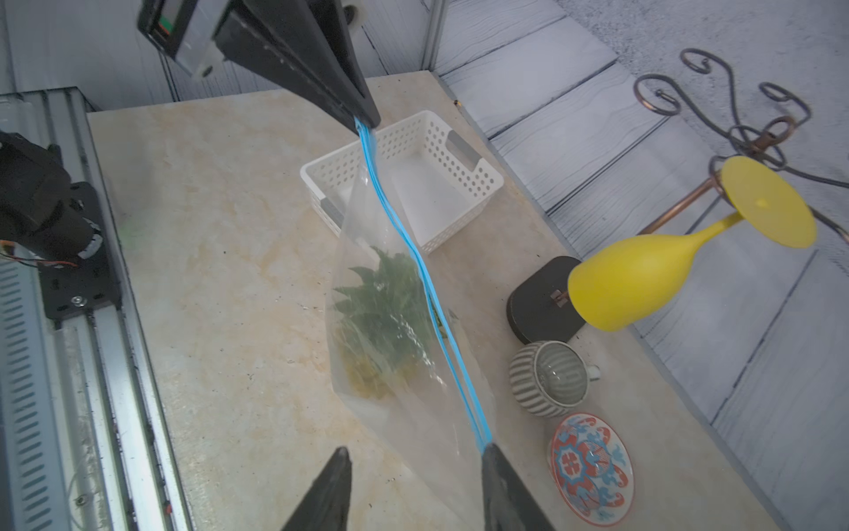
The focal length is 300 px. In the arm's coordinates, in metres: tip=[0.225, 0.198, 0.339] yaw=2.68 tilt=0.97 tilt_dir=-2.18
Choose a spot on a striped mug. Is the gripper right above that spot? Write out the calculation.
Striped mug: at (552, 377)
Going straight down, the gripper lands at: (364, 451)
Gap right in the picture ≈ 0.244 m
Gap up in the picture ≈ 0.087 m
Picture right, in the arm's axes = (cos(yaw), sin(yaw)) = (cos(2.68), sin(2.68)) = (-0.895, 0.445)
Picture up, in the arm's axes = (-sin(yaw), cos(yaw)) = (-0.445, -0.895)
Move = gap right × picture right + gap up × picture up = 0.244 × (-0.895, 0.445) + 0.087 × (-0.445, -0.895) = (-0.257, 0.031) m
Target = tip + move = (0.225, 0.198) + (-0.257, 0.031) = (-0.032, 0.229) m
Length of the move = √((-0.257)² + 0.031²) = 0.259 m
Lined up (within 0.02 m)? 0.259 ≥ 0.02, so no
